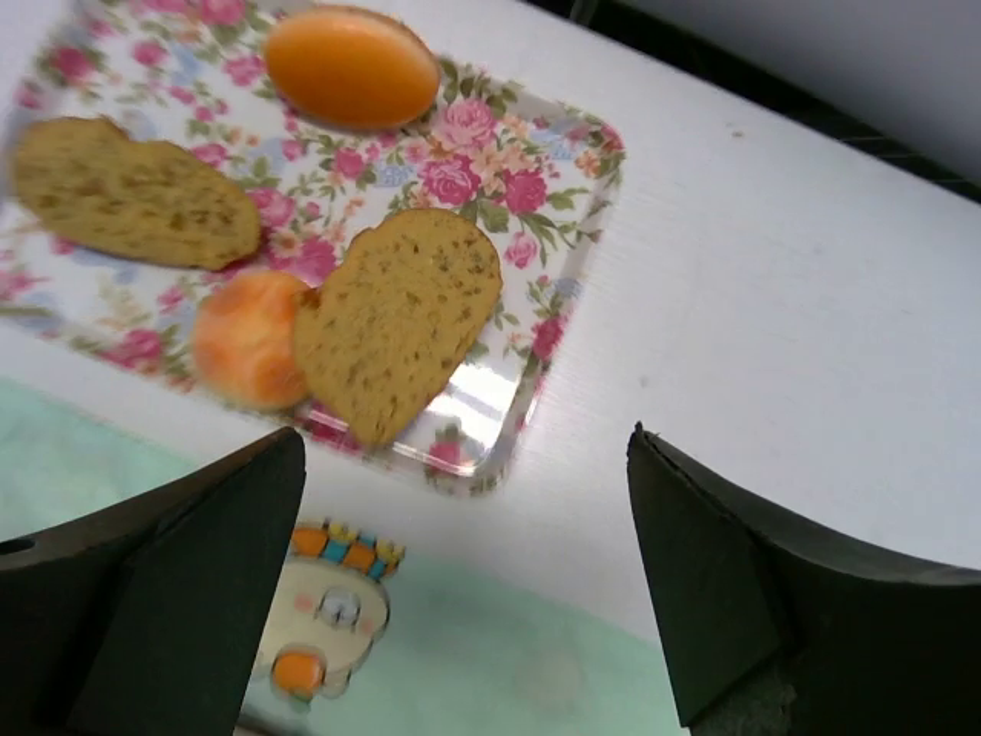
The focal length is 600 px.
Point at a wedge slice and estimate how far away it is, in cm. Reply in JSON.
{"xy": [399, 315], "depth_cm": 27.2}
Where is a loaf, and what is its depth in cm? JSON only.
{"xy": [135, 195], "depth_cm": 27.4}
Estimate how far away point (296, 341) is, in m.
0.25
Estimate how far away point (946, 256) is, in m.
0.35
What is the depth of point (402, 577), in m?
0.30
